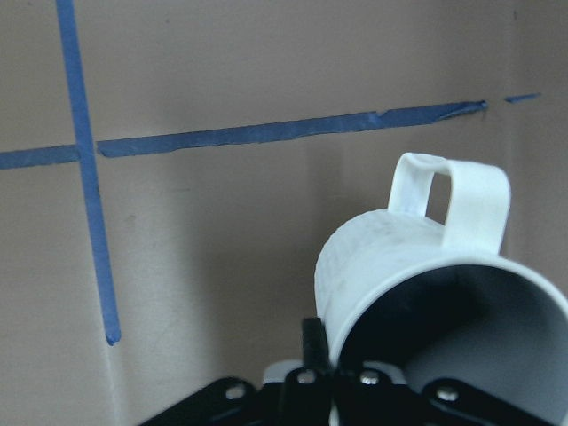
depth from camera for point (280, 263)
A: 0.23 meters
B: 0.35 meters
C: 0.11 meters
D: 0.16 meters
A: 0.23 meters
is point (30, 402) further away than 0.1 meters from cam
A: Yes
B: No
A: Yes
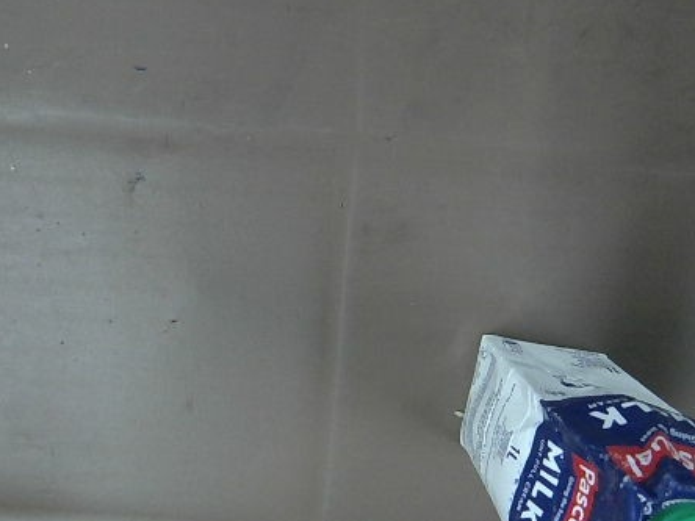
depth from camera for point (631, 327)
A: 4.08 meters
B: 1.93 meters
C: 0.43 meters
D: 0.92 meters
C: 0.43 meters
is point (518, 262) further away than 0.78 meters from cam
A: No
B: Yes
A: No
